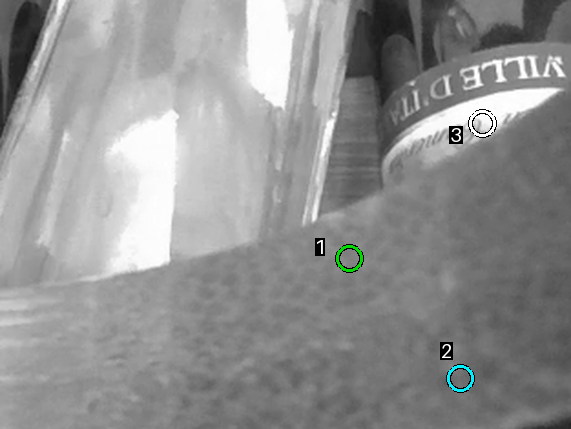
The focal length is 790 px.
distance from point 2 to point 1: 11 mm
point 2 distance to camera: 51 mm
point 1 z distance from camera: 56 mm
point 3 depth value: 243 mm
